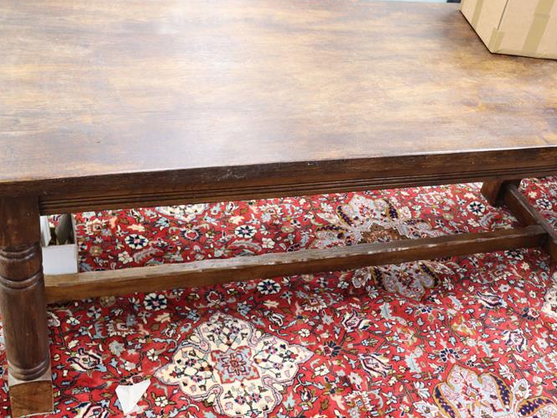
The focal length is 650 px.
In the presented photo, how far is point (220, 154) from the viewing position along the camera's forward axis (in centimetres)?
150

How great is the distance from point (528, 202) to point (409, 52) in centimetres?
109

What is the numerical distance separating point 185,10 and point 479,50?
96 centimetres

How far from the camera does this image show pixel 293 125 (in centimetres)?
164

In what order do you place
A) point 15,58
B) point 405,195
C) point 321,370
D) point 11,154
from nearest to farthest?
point 11,154 < point 15,58 < point 321,370 < point 405,195

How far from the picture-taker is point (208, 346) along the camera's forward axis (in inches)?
81.5

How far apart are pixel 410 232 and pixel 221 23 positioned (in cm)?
116

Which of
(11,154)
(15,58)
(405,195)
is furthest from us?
(405,195)

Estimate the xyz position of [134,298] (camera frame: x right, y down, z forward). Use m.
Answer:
(-0.48, 0.30, 2.19)

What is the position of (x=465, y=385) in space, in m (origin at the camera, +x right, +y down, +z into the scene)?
(0.60, 0.56, 2.06)

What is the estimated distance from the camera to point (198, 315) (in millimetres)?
2167

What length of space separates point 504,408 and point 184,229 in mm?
1289

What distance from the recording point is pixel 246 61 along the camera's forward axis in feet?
6.16

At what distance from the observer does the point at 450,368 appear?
2113 millimetres

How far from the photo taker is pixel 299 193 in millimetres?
1663

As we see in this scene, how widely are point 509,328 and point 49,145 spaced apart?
1671 mm

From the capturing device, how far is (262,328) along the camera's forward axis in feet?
7.07

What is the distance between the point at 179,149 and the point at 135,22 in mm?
677

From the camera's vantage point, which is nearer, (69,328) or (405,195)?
(69,328)

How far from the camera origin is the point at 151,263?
2.33 m

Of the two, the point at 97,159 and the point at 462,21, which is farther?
the point at 462,21

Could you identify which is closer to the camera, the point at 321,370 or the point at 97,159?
the point at 97,159

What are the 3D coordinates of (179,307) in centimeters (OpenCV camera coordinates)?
(-33, 33, 219)
